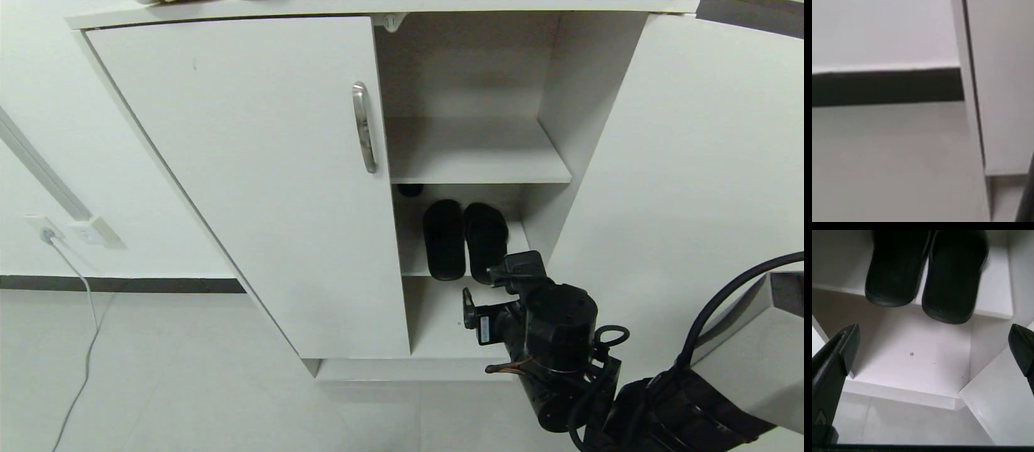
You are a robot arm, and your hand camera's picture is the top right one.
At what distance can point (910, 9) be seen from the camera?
0.654 metres

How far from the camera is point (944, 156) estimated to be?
2.222 feet

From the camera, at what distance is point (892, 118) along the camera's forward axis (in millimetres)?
735

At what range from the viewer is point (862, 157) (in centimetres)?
69.6

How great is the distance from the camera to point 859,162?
693 mm

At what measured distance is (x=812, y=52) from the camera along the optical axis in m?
0.714

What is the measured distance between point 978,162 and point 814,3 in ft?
1.014

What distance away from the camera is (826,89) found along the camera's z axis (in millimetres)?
744

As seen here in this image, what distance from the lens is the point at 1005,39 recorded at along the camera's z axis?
1.260ft

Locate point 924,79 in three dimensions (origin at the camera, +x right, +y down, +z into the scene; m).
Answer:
(0.005, -0.043, 0.718)

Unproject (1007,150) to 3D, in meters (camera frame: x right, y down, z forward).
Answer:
(0.082, 0.038, 0.477)

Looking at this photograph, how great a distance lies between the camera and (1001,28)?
0.376 meters

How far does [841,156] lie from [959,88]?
0.186 metres

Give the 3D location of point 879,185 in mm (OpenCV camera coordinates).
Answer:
(-54, 97, 665)
